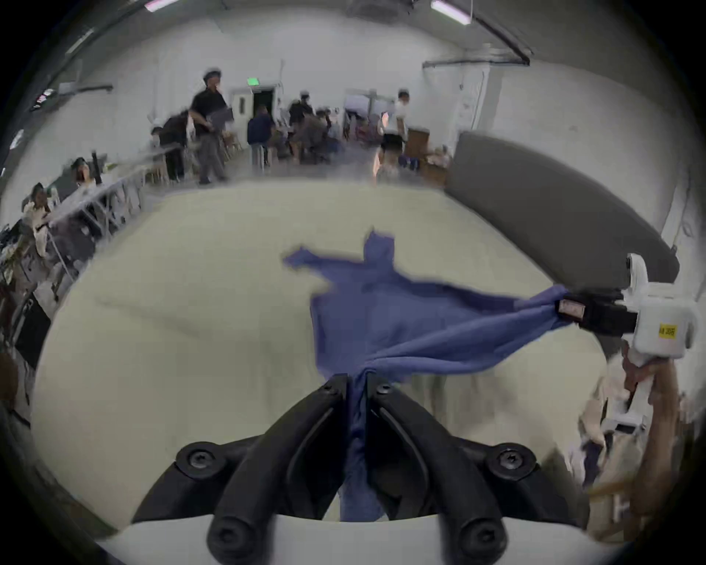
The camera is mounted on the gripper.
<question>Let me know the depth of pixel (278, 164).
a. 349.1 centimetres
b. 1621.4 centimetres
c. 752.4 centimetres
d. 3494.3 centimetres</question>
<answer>a</answer>
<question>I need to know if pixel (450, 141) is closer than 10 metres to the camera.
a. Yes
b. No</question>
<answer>a</answer>
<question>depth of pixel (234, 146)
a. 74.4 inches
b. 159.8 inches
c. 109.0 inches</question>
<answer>b</answer>
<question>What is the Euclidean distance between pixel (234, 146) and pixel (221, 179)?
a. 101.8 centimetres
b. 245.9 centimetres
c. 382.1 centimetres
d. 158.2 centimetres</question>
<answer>b</answer>
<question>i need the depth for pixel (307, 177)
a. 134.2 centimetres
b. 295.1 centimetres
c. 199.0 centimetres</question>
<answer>b</answer>
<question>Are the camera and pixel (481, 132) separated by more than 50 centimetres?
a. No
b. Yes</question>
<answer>b</answer>
